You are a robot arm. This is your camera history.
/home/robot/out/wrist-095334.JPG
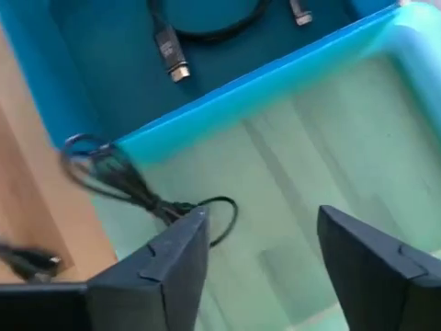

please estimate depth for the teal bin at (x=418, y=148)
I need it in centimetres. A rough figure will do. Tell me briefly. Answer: Measured from the camera, the teal bin at (x=418, y=148) is 24 centimeters away.
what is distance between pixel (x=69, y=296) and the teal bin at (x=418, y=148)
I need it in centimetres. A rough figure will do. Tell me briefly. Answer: Between pixel (x=69, y=296) and the teal bin at (x=418, y=148), the distance is 28 centimeters.
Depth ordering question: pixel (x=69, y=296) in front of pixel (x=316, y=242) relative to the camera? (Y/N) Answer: Y
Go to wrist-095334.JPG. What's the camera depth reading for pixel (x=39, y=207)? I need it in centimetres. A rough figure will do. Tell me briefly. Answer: The camera sees pixel (x=39, y=207) at a depth of 26 centimeters.
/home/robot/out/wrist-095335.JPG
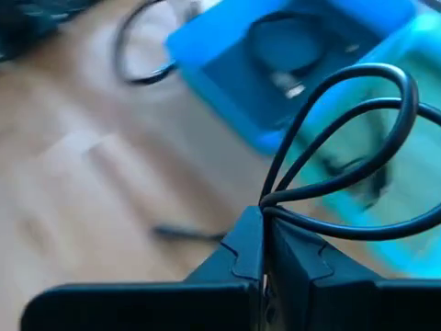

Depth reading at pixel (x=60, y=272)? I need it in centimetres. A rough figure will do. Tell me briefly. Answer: Pixel (x=60, y=272) sits 33 centimeters from the camera.
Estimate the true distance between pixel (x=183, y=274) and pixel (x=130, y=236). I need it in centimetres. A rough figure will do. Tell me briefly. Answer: In the real scene, pixel (x=183, y=274) and pixel (x=130, y=236) are separated by 7 centimeters, point to point.
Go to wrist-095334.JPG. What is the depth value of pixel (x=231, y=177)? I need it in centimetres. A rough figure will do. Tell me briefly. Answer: The camera is separated from pixel (x=231, y=177) by 25 centimeters.
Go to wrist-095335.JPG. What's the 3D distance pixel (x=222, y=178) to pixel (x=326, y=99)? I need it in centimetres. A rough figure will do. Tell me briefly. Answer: Pixel (x=222, y=178) and pixel (x=326, y=99) are 15 centimeters apart.
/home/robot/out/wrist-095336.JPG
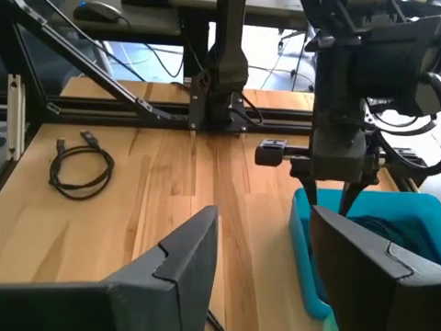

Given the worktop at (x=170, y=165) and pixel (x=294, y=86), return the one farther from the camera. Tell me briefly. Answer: Of the worktop at (x=170, y=165) and pixel (x=294, y=86), the one with the larger depth is pixel (x=294, y=86).
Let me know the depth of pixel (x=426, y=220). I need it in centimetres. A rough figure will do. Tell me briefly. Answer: Along the camera's viewing axis, pixel (x=426, y=220) is 50 centimeters out.
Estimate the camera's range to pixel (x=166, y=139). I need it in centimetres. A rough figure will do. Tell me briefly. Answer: The distance between the lens and pixel (x=166, y=139) is 63 centimeters.
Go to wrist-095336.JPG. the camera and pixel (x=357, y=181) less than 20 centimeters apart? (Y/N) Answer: N
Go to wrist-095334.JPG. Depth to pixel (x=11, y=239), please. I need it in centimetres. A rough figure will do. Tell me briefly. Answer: Pixel (x=11, y=239) has a depth from the camera of 26 centimeters.
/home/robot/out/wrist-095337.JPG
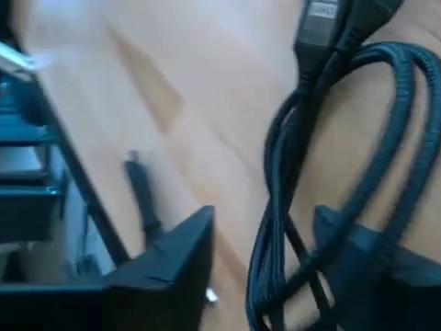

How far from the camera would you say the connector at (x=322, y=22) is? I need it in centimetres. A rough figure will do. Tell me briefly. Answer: The connector at (x=322, y=22) appears at a camera distance of 11 centimeters.
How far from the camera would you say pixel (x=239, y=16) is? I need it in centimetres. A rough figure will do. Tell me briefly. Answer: Along the camera's viewing axis, pixel (x=239, y=16) is 16 centimeters out.
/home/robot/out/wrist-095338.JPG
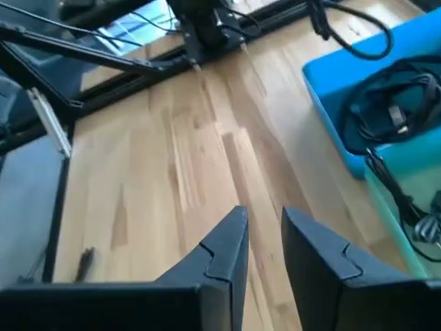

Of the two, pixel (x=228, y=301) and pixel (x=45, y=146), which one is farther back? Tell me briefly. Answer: Of pixel (x=228, y=301) and pixel (x=45, y=146), the one farther from the camera is pixel (x=45, y=146).
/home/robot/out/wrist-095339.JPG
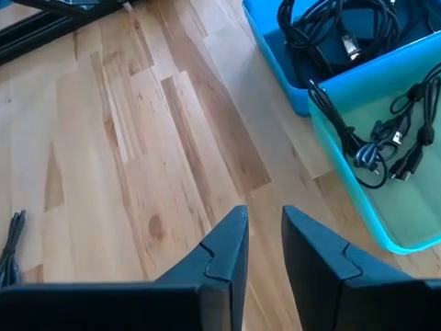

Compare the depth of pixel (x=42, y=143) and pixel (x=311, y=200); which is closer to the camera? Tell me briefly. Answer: Measured from the camera, the closer of pixel (x=42, y=143) and pixel (x=311, y=200) is pixel (x=311, y=200).
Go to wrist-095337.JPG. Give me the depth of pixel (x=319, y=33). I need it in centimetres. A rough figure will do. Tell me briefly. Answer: In camera coordinates, pixel (x=319, y=33) has a depth of 11 centimeters.
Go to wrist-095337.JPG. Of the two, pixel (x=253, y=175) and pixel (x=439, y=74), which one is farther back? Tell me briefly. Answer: Between pixel (x=253, y=175) and pixel (x=439, y=74), the more distant from the lens is pixel (x=253, y=175).
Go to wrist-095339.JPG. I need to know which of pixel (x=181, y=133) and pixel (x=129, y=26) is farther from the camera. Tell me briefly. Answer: Out of pixel (x=181, y=133) and pixel (x=129, y=26), the one further from the camera is pixel (x=129, y=26).
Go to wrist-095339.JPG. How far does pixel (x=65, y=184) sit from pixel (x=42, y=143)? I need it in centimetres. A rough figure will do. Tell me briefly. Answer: Measured point to point, pixel (x=42, y=143) and pixel (x=65, y=184) are 10 centimeters apart.
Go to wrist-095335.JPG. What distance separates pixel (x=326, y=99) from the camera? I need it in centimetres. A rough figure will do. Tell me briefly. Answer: Along the camera's viewing axis, pixel (x=326, y=99) is 32 centimeters out.
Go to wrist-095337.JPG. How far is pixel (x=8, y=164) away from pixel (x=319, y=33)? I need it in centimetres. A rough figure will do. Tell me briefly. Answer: Straight-line distance, pixel (x=8, y=164) to pixel (x=319, y=33): 316 centimeters.
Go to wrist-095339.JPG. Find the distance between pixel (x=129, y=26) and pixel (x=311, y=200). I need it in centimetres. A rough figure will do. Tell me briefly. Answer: The real-world distance between pixel (x=129, y=26) and pixel (x=311, y=200) is approximately 46 centimeters.
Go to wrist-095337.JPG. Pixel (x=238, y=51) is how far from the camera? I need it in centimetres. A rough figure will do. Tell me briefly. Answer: In camera coordinates, pixel (x=238, y=51) has a depth of 17 centimeters.
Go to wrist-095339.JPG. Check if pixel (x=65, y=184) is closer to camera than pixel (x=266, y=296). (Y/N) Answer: N
